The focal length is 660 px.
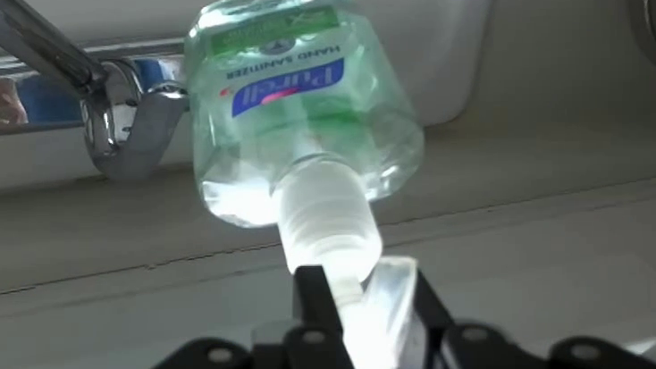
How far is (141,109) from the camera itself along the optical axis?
310mm

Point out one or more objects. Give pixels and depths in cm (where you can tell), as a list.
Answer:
- bottle (294, 79): 20.8 cm
- tap (120, 113)

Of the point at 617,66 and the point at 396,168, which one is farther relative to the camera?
the point at 617,66

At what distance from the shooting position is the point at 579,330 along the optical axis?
0.47 m

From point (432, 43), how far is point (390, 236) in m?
0.16

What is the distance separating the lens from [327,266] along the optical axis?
175mm

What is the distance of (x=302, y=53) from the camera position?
0.21 metres

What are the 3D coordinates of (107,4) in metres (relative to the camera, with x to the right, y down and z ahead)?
(-0.152, -0.124, 0.446)

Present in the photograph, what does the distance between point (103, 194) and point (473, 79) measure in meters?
0.33

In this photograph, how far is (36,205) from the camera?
0.48 m

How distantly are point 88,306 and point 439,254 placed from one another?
0.884 feet

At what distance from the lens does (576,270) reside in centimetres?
52.6

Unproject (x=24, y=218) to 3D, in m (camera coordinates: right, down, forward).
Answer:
(-0.230, 0.025, 0.472)

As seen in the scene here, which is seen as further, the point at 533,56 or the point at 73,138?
the point at 533,56

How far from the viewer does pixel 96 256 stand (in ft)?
1.52

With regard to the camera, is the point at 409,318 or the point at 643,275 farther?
the point at 643,275

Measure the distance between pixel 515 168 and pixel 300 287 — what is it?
0.47 m

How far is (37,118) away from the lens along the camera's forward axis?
45.7 cm
